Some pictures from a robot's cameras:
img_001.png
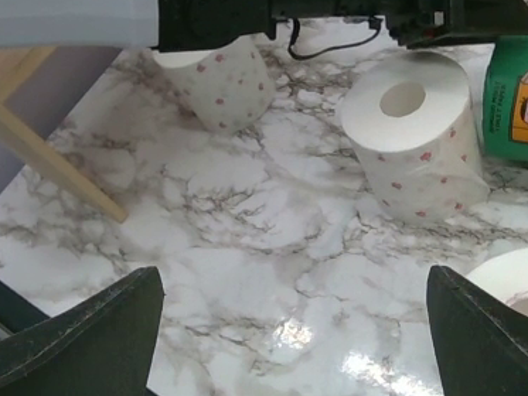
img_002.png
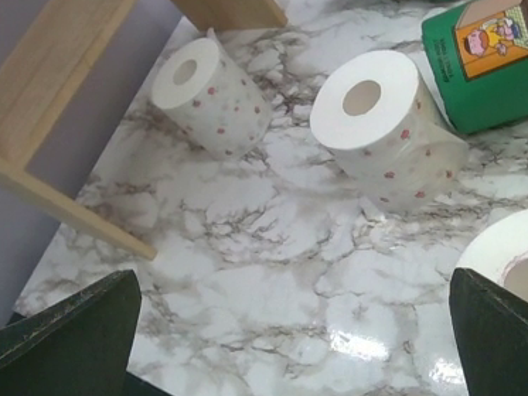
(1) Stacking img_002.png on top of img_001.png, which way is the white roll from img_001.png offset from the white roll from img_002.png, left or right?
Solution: Right.
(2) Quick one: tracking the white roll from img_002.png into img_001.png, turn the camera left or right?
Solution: Right.
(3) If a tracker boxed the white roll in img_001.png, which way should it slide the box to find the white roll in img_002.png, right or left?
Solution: Left.
